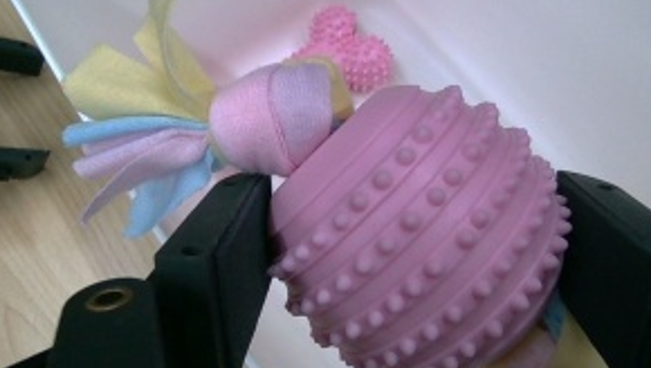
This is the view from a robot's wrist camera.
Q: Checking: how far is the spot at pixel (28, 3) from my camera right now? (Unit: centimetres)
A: 16.3
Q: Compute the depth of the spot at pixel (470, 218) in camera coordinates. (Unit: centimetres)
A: 7.5
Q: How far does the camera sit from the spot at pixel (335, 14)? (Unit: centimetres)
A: 28.6
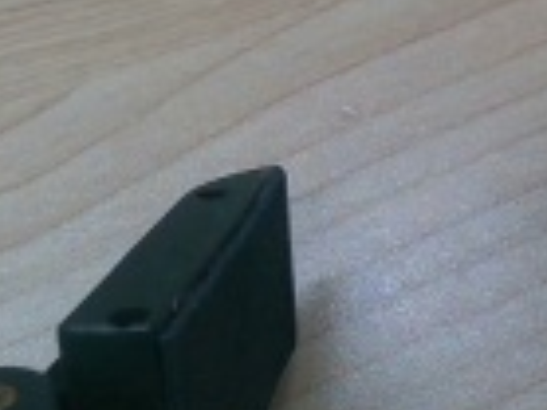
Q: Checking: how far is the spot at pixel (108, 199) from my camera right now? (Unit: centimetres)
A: 12.5
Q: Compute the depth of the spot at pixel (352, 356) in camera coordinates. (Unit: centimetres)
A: 10.7
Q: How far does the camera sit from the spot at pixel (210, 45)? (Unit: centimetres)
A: 13.4
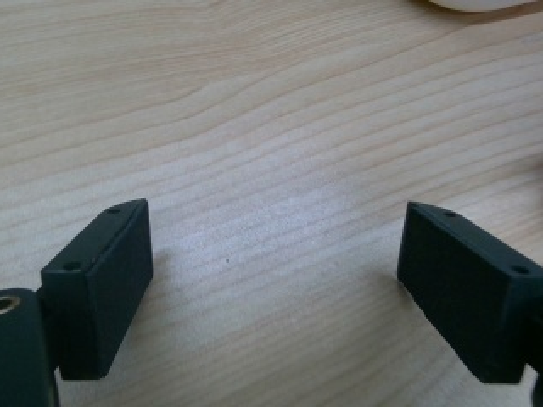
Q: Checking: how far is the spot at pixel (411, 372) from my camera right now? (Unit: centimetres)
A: 9.8
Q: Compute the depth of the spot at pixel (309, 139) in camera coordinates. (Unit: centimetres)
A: 13.2
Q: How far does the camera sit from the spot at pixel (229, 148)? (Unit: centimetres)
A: 12.7
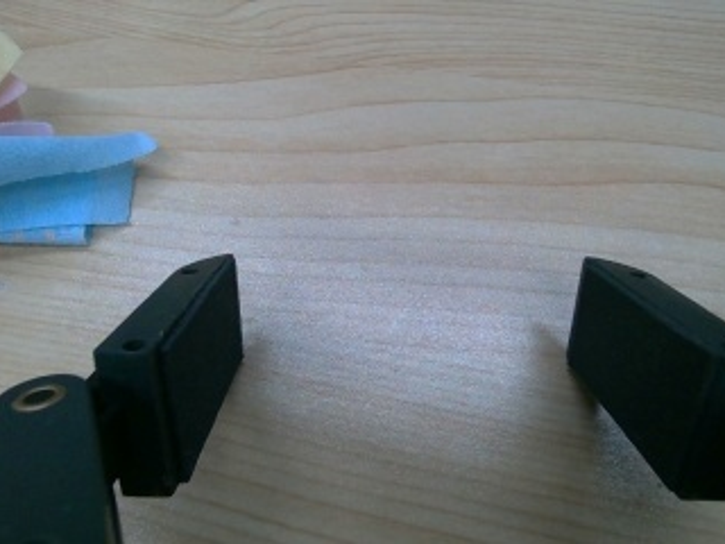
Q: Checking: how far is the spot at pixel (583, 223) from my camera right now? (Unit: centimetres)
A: 11.8
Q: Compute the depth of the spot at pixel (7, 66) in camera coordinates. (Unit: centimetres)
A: 11.2
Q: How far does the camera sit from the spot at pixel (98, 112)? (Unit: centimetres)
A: 13.7
